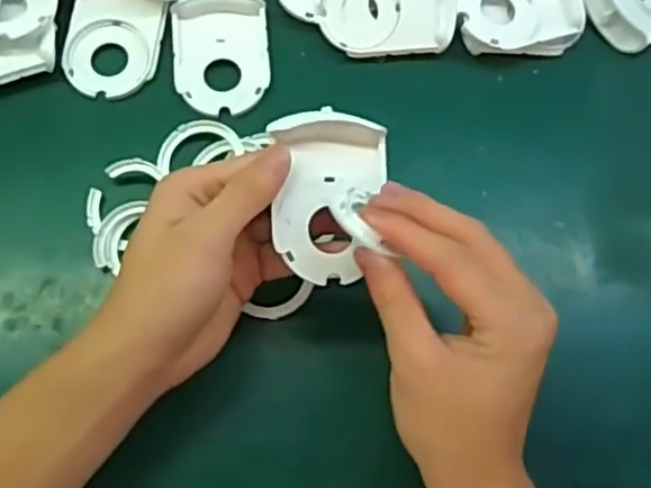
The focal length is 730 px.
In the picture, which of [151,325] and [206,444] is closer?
[151,325]

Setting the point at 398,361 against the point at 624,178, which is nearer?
the point at 398,361

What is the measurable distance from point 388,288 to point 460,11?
0.219 meters

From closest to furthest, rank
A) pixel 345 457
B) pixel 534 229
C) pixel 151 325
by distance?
pixel 151 325, pixel 345 457, pixel 534 229

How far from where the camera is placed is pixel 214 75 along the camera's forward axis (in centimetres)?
44.9

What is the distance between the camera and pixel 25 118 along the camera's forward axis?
44.2 centimetres

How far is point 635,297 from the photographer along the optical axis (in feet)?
1.385

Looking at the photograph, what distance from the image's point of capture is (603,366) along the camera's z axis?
406 mm

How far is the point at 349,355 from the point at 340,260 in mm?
69

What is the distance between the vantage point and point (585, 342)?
40.8 centimetres

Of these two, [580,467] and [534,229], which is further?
[534,229]

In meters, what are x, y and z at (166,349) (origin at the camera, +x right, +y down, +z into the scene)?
(-0.069, 0.045, 0.325)

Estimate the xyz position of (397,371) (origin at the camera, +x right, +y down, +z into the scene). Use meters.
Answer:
(0.031, 0.055, 0.323)

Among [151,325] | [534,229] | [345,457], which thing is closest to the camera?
[151,325]

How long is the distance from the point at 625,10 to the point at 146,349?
377 mm

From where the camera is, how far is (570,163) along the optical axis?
44.4cm

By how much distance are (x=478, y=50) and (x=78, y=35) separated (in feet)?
0.833

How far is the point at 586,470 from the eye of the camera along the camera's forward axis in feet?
1.248

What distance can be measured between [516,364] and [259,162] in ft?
0.469

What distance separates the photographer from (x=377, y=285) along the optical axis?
323 mm

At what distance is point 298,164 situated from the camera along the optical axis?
1.152ft

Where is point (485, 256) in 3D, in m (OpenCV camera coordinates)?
(0.068, 0.005, 0.312)

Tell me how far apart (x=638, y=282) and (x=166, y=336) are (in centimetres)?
27.0
